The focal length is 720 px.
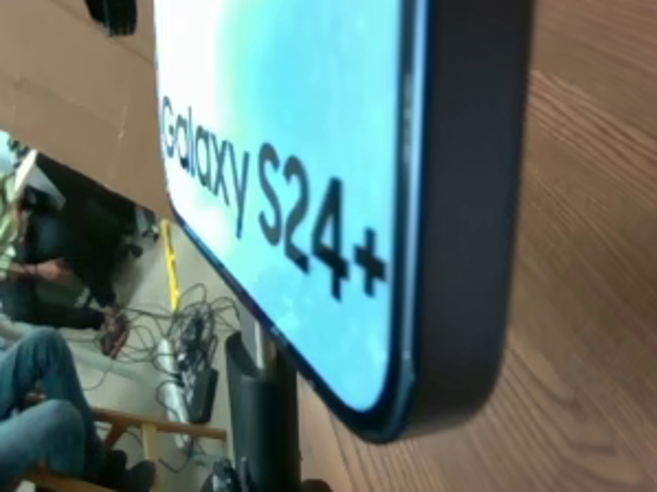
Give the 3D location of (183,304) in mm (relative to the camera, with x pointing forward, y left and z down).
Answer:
(3324, 686, 273)

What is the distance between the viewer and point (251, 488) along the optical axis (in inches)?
3.28

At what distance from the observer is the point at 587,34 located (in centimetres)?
62.0

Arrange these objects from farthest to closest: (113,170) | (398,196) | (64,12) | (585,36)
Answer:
(113,170), (64,12), (585,36), (398,196)

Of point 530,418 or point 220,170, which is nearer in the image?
point 220,170

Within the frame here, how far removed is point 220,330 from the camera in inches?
115.17

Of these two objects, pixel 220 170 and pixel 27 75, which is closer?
pixel 220 170

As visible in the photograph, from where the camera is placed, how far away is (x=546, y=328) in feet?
1.71

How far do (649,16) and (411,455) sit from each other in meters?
0.39

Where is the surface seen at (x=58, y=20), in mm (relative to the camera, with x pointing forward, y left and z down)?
(713, 277, -230)

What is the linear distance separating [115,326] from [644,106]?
343.6 centimetres

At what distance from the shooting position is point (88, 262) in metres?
3.96

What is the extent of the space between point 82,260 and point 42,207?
1.206 feet

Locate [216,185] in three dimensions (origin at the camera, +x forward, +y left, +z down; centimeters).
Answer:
(8.2, 1.3, -0.7)

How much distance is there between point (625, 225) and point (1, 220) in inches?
148.13

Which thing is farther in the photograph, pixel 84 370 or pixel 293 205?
pixel 84 370

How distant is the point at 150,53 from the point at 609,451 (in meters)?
0.58

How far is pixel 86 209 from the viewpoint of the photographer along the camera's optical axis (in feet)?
13.26

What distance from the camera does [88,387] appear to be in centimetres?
346.1

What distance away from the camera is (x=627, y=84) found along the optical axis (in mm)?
560

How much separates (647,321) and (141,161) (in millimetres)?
558

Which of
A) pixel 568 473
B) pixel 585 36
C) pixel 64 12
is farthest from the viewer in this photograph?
pixel 64 12

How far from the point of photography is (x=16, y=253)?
12.229 ft
